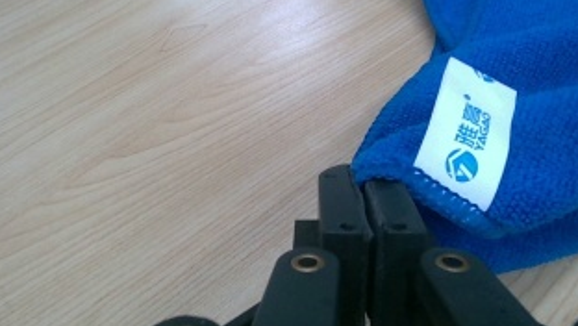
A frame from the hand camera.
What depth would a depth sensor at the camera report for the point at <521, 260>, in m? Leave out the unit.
0.120
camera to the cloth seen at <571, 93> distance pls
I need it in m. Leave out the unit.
0.140
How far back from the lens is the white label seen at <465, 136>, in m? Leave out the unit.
0.113
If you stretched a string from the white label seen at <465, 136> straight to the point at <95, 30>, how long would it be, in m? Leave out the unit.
0.234
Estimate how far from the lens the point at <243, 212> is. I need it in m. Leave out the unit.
0.165
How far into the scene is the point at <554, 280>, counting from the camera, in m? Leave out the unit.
0.127
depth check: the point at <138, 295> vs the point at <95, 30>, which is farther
point at <95, 30>
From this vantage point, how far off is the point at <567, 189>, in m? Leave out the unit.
0.103
